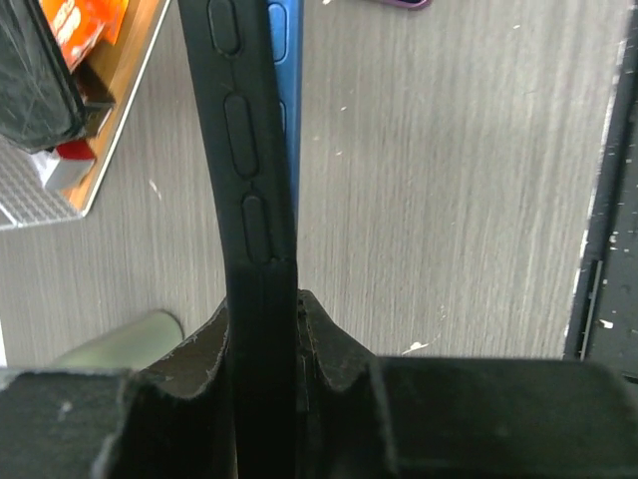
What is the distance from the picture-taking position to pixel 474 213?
12.56 inches

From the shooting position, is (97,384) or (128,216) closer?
(97,384)

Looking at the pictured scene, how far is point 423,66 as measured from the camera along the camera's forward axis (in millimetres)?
312

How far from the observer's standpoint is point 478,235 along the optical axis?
0.321m

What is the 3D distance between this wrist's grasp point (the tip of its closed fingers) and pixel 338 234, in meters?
0.218

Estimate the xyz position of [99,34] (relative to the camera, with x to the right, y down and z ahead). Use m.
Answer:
(-0.179, -0.167, 0.335)

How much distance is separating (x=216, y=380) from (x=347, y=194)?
0.292 m

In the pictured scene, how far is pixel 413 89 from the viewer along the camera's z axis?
1.042ft

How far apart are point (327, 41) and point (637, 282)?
270mm

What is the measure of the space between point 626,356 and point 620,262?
6.4cm

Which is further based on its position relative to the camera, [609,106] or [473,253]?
[473,253]

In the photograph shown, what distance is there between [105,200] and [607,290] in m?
0.468

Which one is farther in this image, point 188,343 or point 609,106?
point 609,106

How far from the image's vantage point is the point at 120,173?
0.448 m

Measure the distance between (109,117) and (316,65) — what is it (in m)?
0.224

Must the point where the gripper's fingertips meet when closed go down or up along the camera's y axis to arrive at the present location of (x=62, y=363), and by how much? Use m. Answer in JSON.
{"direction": "down", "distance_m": 0.090}

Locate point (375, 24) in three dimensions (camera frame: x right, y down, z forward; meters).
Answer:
(0.041, -0.157, 0.318)

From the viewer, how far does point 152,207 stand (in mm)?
439

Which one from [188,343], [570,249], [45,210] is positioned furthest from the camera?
[45,210]

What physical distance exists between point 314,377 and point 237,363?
0.042 feet

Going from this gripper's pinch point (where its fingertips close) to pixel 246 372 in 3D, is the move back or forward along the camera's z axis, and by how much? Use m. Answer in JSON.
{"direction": "back", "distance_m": 0.077}

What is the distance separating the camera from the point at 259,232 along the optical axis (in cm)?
6.1

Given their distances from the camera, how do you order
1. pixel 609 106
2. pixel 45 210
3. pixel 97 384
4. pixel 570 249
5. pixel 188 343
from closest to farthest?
pixel 97 384, pixel 188 343, pixel 609 106, pixel 570 249, pixel 45 210

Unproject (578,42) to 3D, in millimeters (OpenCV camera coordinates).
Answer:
(158, -121, 276)

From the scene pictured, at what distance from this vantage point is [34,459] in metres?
0.028

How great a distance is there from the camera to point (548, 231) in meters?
0.303

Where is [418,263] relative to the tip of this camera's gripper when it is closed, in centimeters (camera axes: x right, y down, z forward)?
(9.2, 0.0, 19.4)
